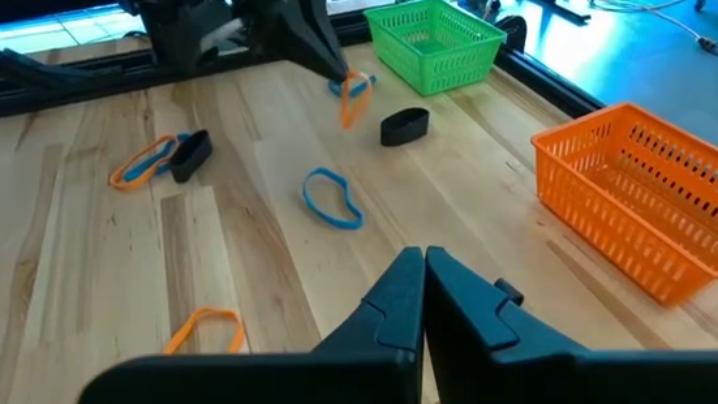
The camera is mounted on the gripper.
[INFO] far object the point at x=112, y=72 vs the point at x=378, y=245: the point at x=112, y=72
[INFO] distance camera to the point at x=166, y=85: 21 inches
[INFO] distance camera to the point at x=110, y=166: 16 inches
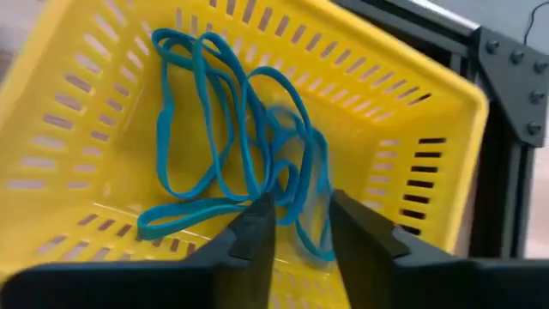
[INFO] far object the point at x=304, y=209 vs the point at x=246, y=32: the point at x=304, y=209
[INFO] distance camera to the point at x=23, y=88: 3 inches
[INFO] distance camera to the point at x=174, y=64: 5 inches
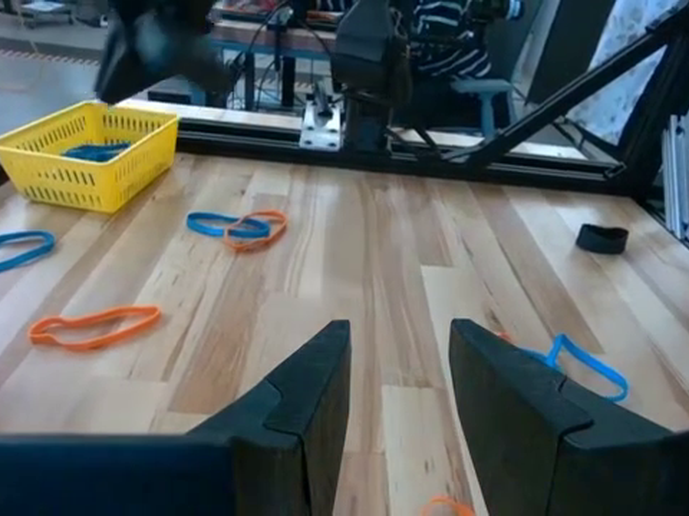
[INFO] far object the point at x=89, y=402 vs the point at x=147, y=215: the point at x=147, y=215
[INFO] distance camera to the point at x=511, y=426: 3 inches
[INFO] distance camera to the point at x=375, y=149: 23 inches
